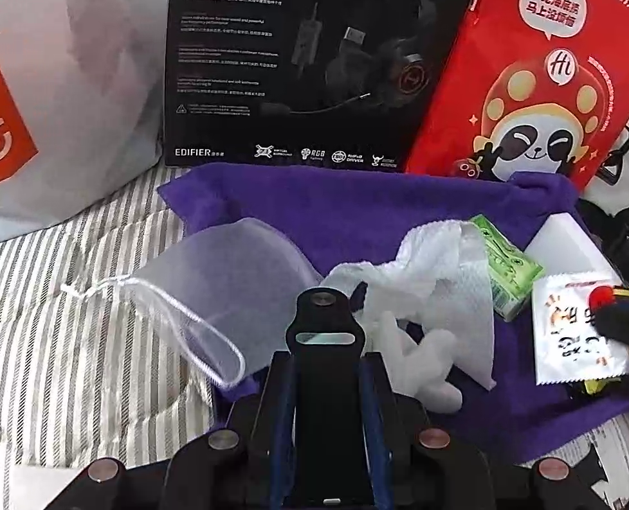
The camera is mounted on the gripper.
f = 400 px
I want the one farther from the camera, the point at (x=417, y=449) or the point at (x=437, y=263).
The point at (x=437, y=263).

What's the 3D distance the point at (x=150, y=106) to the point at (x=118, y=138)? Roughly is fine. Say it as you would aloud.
Four centimetres.

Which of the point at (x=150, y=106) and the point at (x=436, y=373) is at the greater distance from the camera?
The point at (x=150, y=106).

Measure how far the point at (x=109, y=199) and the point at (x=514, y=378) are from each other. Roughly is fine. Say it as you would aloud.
Thirty-two centimetres.

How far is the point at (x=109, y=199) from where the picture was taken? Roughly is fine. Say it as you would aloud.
Twenty-seven centimetres.

